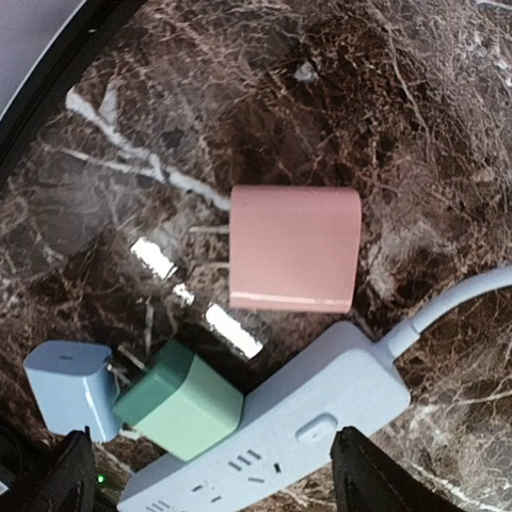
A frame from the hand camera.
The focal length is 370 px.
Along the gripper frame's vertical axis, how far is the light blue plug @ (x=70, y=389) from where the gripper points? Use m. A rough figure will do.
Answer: down: 0.03 m
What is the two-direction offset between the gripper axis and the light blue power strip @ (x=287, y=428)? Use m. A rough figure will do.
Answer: right: 0.03 m, down: 0.03 m
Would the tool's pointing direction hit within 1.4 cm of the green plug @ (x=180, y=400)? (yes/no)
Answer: no
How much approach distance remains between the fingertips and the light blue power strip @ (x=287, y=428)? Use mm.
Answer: 33 mm
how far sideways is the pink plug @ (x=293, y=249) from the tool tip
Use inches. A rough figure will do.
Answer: right: 1 in
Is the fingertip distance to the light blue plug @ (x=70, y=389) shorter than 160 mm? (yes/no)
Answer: yes
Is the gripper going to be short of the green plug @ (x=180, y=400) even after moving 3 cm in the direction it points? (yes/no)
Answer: yes
